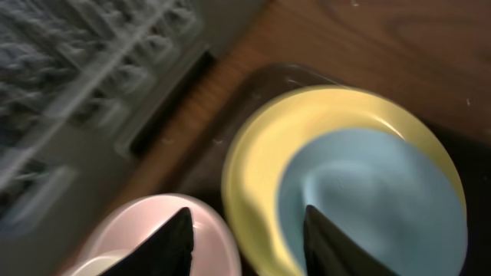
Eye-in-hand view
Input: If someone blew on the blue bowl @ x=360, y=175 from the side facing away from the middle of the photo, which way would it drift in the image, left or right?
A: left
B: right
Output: A
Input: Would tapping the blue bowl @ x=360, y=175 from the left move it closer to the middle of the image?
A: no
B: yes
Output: A
